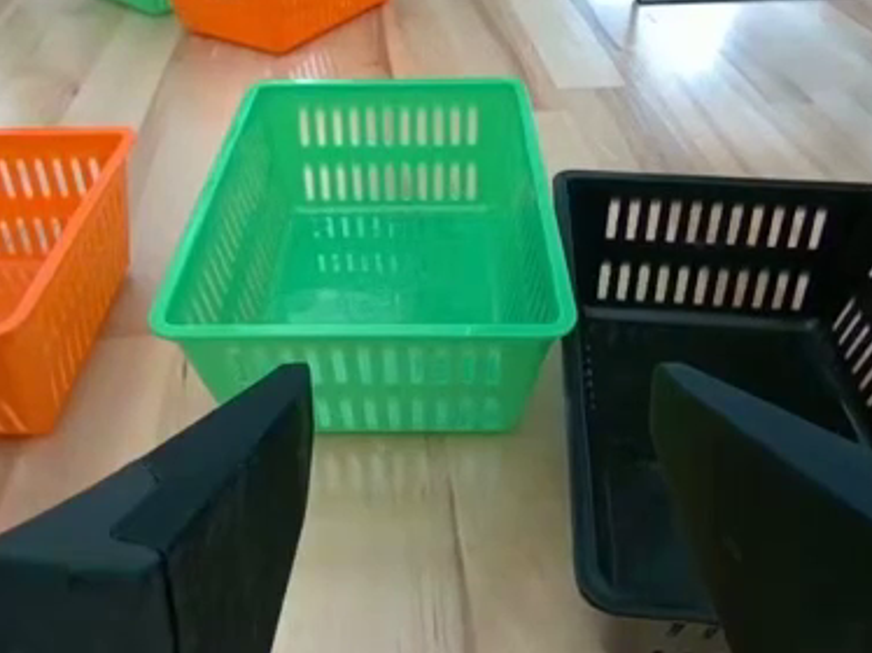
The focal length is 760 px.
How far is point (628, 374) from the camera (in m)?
0.255
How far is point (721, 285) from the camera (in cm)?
26.7
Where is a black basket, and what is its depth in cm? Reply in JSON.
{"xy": [777, 283], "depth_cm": 26.3}
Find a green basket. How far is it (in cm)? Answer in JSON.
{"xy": [371, 264], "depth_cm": 30.5}
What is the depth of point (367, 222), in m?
0.326
